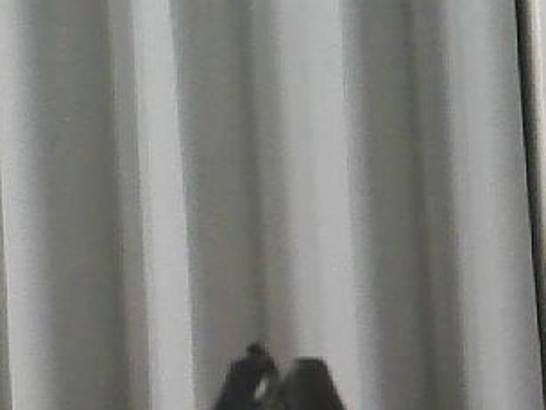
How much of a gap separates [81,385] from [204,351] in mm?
112

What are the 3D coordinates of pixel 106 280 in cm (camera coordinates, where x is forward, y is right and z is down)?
(74.7, -14.1, 6.4)

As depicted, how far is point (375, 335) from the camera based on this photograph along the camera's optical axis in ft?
2.311

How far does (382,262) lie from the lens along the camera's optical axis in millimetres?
710

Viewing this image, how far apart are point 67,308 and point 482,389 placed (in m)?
0.346

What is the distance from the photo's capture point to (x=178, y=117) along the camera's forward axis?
2.346ft

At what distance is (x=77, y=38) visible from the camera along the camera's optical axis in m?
0.744

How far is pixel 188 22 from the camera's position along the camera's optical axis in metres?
0.722

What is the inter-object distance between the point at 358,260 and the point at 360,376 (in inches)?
3.63

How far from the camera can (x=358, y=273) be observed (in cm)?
70.2

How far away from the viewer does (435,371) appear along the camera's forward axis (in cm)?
72.6

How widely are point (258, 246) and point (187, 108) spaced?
13.0cm

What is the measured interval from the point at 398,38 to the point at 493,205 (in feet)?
0.518

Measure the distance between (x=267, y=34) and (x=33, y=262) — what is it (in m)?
0.273

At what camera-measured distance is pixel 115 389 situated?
745mm

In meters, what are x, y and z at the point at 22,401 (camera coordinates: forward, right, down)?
(0.725, -0.205, 0.161)

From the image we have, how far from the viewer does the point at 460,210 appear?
2.347 feet

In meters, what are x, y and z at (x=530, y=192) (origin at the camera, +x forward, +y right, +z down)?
(0.708, 0.208, -0.010)
